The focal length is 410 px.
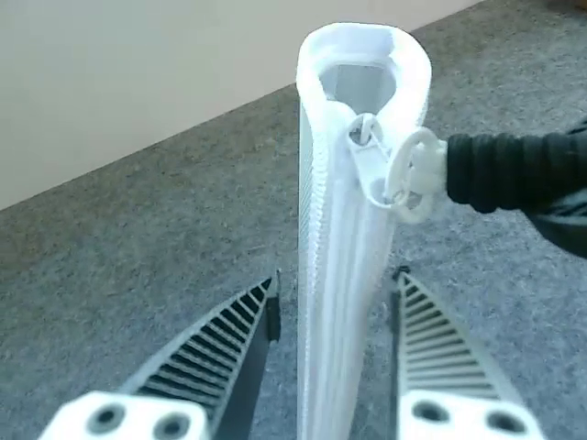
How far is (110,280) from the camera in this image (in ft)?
1.267

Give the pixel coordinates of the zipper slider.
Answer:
[368,139]

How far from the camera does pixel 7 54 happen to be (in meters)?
0.401

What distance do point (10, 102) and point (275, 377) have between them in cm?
39.0

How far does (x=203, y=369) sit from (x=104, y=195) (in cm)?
43.2

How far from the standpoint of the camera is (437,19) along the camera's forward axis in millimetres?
557

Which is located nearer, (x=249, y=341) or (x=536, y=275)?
(x=249, y=341)

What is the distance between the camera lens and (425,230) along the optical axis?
343 millimetres

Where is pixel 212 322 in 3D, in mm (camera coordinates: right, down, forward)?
(-21, 27, 109)

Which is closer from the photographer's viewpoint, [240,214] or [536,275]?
[536,275]

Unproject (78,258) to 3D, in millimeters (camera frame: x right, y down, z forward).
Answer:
(-214, 38, 415)

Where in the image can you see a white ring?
(414, 174)

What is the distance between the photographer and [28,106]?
0.440 metres

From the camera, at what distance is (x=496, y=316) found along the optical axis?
0.935ft

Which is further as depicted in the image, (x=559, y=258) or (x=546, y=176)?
(x=559, y=258)

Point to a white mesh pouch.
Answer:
[339,237]

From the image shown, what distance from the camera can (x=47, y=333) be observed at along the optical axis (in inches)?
14.27

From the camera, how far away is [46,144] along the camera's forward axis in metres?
0.471

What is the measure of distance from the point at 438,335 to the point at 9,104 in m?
0.492

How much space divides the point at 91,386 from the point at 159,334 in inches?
2.40
